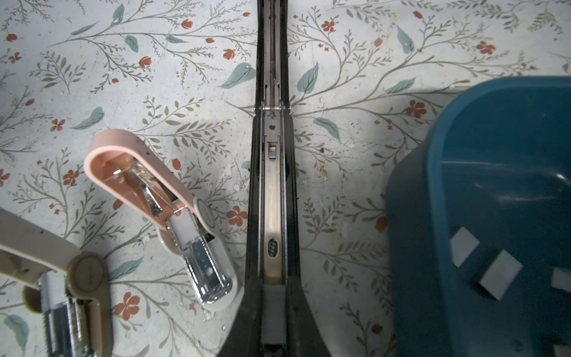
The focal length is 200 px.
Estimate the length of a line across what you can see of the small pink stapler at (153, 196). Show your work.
True size ≈ 10.8 cm
Edge pixels: (98, 134), (237, 292)
Apparent size = sqrt((237 - 98)^2 + (292 - 134)^2) = 210 px
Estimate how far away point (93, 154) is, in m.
0.083
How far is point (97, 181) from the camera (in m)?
0.089
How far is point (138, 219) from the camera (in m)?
0.148
